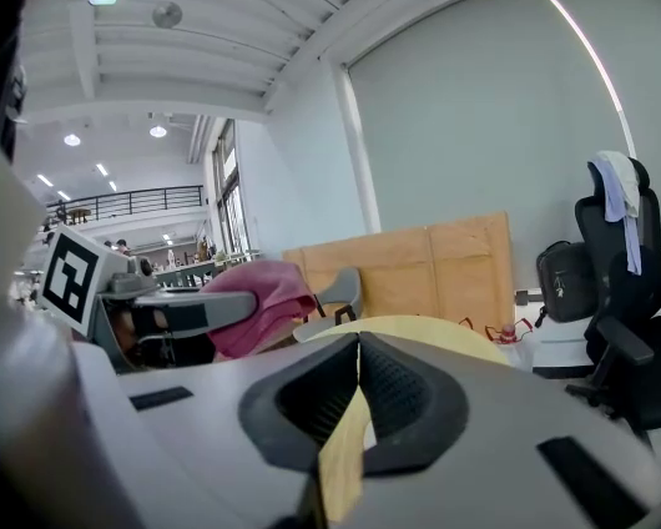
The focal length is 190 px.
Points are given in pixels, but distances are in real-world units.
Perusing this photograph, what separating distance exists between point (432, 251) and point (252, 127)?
3115 mm

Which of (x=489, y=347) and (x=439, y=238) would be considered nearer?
(x=489, y=347)

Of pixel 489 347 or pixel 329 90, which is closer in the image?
pixel 489 347

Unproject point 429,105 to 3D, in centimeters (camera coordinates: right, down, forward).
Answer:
(64.3, -106.5, 88.1)

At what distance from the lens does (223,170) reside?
200.96 inches

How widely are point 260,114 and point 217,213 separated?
15.691 ft

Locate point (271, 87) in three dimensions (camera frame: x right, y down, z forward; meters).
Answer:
(-0.812, -2.105, 1.694)

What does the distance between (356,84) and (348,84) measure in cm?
8.2

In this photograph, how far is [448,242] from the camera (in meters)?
0.865

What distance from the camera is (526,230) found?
2.329 feet

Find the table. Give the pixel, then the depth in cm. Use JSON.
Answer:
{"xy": [425, 332], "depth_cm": 50.9}

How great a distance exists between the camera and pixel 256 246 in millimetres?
2912

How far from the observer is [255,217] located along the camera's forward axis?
9.129 feet

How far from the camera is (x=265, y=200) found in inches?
95.86

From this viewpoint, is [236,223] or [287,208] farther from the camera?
[236,223]

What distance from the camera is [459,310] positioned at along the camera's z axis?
88.2 cm

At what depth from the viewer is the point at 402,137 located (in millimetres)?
1100

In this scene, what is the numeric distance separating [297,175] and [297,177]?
1.12 inches
